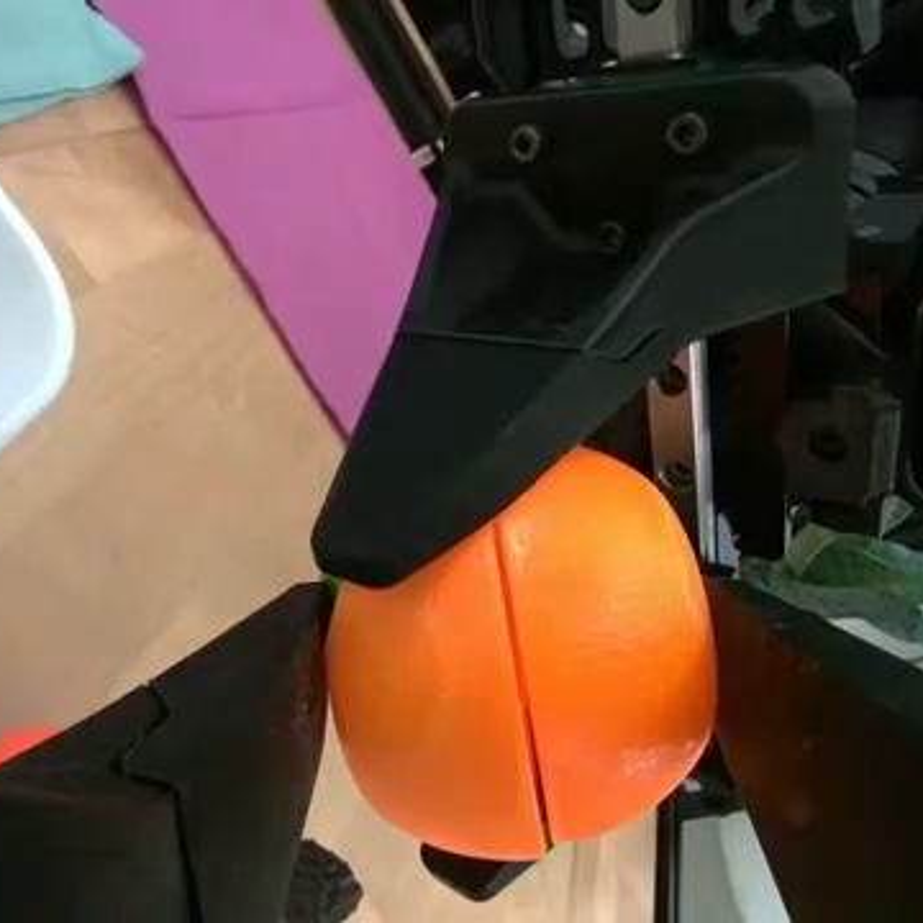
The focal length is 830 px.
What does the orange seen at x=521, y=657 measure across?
4.8 centimeters
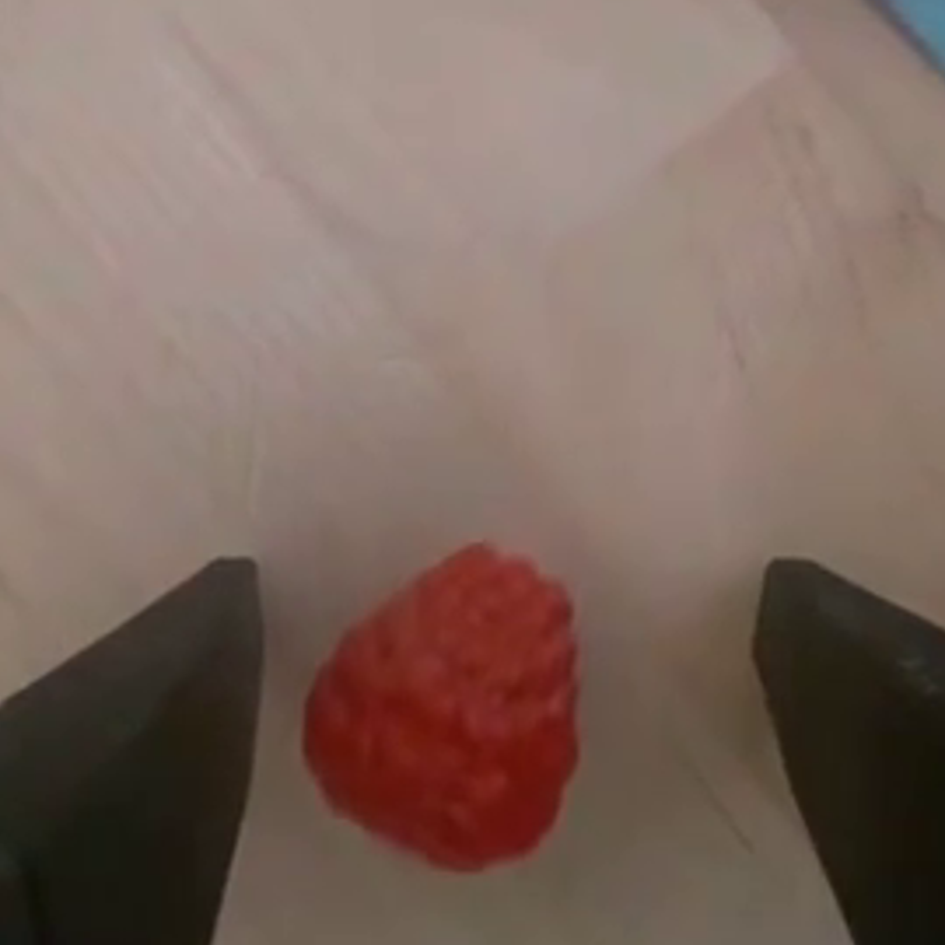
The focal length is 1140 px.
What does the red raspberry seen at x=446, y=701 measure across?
2.1 centimeters
